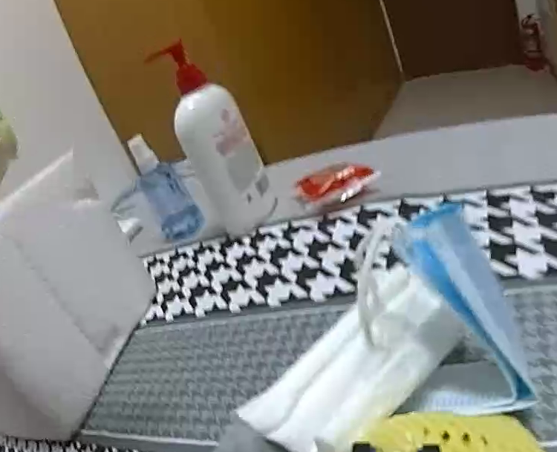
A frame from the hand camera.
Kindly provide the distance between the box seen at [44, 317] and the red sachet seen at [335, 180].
Around 26.7 cm.

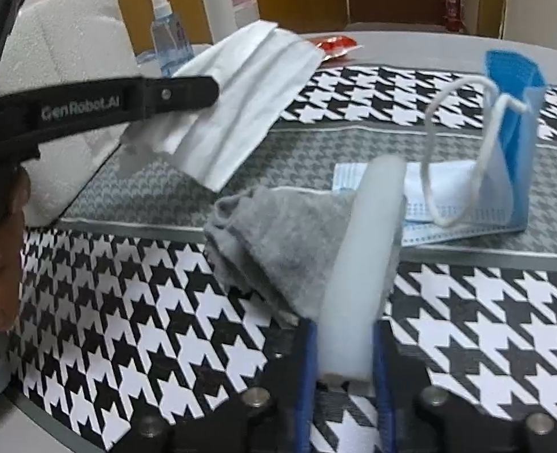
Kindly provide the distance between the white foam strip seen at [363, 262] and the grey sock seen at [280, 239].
Around 3.3 cm.

